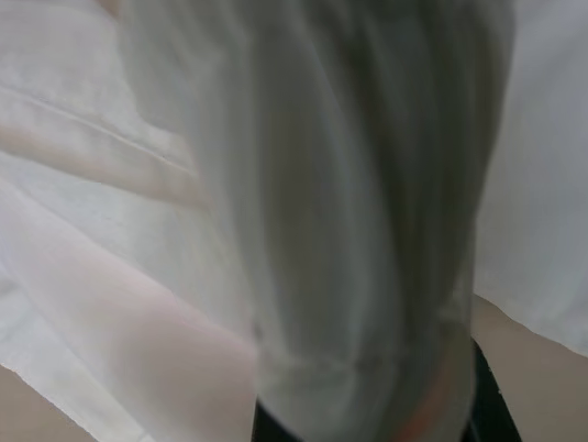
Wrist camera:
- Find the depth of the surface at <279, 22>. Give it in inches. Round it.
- Close to 3 in.
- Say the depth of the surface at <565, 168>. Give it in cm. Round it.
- I'd say 11 cm.
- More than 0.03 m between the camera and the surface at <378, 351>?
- yes
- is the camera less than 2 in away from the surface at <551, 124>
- no
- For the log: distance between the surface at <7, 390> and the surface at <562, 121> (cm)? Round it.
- roughly 21 cm
